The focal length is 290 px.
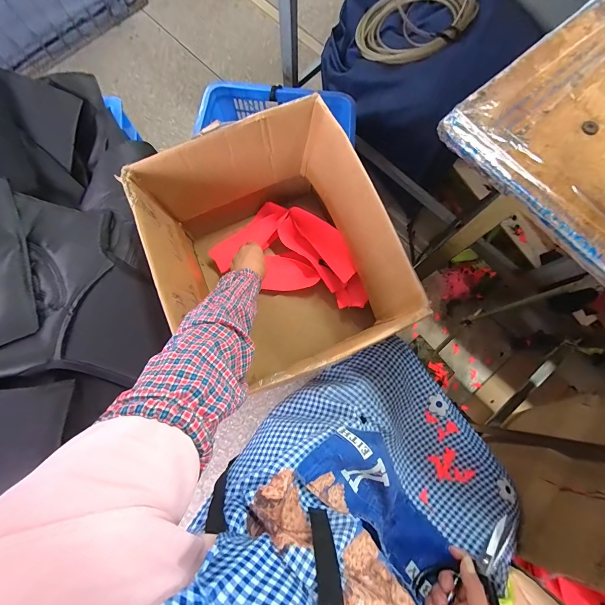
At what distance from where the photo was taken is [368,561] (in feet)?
1.103

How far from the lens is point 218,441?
92.4 centimetres

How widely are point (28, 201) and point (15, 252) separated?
0.360ft

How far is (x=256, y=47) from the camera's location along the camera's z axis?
49.56 inches

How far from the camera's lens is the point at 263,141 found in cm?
51.7

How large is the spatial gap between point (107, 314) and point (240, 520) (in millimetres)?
351

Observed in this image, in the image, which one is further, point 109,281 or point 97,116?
point 97,116

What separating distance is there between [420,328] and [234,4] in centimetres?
163.4

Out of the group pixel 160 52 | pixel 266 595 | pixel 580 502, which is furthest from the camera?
pixel 160 52

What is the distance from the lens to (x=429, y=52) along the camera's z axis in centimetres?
83.3

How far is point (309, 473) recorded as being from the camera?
372 millimetres

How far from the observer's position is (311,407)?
47.2cm

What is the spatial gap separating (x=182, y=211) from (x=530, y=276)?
908mm

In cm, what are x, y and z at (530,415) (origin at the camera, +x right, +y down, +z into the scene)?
(57.1, 28.3, 73.3)

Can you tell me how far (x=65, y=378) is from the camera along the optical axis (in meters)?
0.419

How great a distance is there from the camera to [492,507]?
471 millimetres

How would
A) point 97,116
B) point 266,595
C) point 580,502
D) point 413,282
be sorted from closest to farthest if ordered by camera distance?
1. point 266,595
2. point 413,282
3. point 580,502
4. point 97,116

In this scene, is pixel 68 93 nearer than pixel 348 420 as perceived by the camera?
No

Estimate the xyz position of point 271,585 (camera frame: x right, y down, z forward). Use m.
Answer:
(-0.021, 0.192, 0.199)

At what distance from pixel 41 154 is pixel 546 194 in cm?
78.8

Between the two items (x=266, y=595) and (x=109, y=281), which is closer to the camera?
(x=266, y=595)

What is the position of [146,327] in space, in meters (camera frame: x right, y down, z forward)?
(-0.254, 0.041, 0.478)

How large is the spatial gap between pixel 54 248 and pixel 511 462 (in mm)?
977
